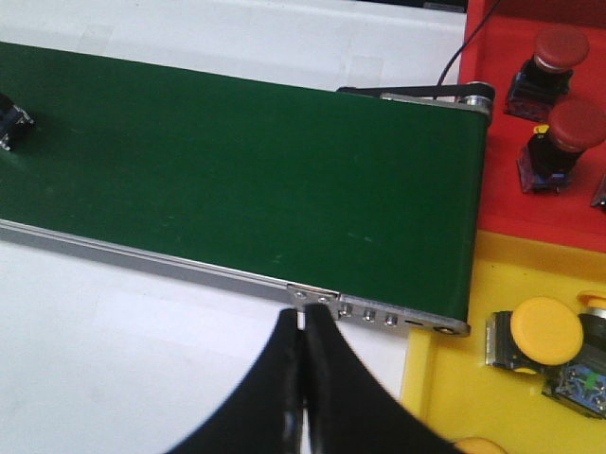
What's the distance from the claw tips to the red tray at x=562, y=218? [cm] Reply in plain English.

The gap is 31.9 cm.

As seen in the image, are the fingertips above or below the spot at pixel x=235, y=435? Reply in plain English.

In the image, the fingertips are above the spot at pixel x=235, y=435.

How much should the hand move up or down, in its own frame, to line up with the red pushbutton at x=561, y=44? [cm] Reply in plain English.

Shift 6.9 cm up.

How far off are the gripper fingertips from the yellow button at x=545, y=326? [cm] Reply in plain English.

About 19.7 cm from the yellow button at x=545, y=326.

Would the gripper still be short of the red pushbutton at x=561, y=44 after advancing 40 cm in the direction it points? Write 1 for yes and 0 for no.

0

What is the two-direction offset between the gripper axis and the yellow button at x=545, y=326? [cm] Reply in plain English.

Shift 13.4 cm right and 7.8 cm down.

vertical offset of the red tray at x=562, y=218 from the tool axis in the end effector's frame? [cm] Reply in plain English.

You'd move 5.8 cm down.

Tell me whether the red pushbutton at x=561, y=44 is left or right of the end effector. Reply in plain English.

Looks like right.

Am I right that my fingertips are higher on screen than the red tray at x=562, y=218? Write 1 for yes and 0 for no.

0.

